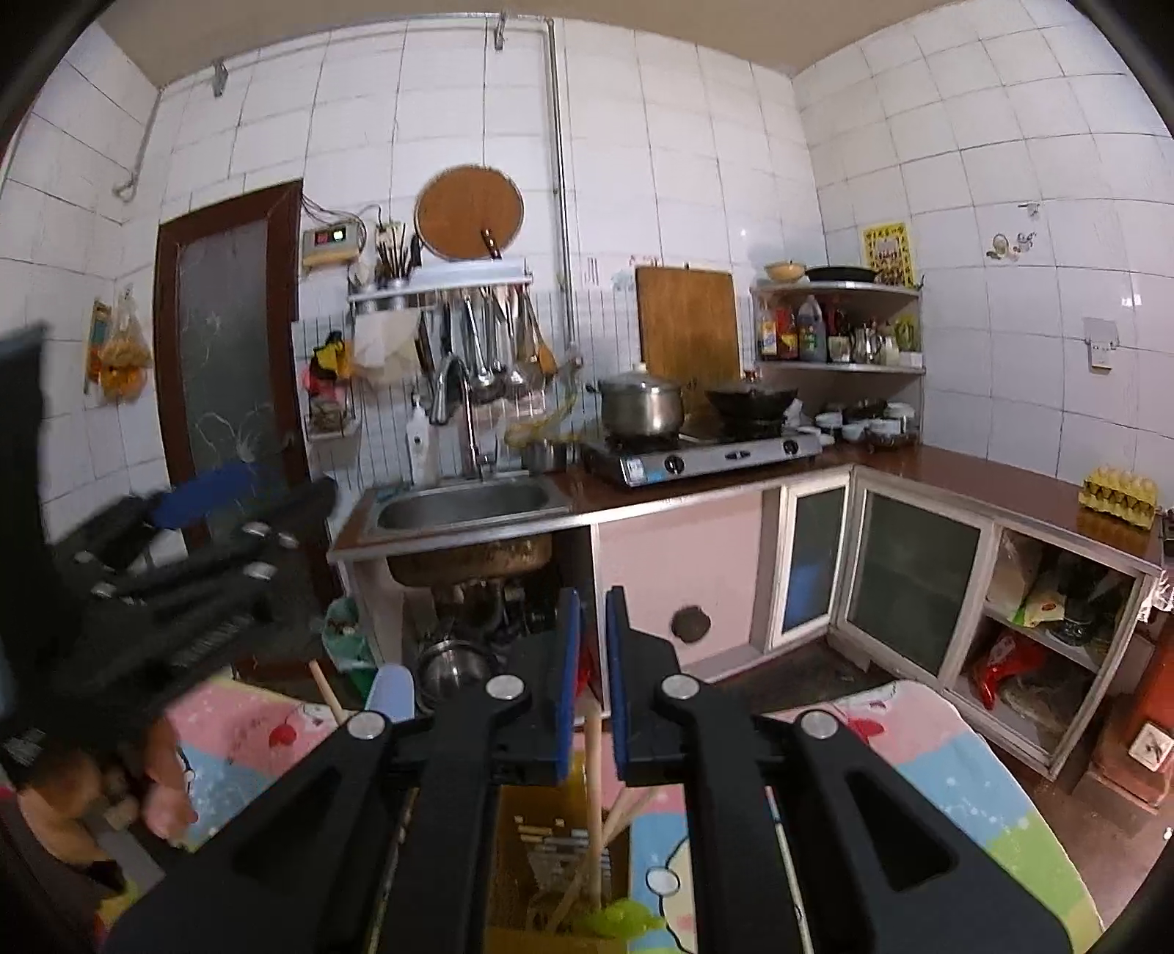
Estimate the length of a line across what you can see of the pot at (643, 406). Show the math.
Physical size ~ 22.6 cm
Edge pixels: (602, 403), (681, 398)
Size in pixels = sqrt((681 - 602)**2 + (403 - 398)**2) = 79 px
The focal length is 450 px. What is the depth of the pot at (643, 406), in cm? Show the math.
Depth = focal length * physical size / size in pixels = 450 * 22.6 / 79 = 128.7 cm
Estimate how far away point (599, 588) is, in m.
1.136
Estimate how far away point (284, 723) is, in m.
0.361
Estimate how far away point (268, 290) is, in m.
1.146
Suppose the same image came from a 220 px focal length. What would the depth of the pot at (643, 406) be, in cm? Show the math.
Depth = focal length * physical size / size in pixels = 220 * 22.6 / 79 = 62.9 cm
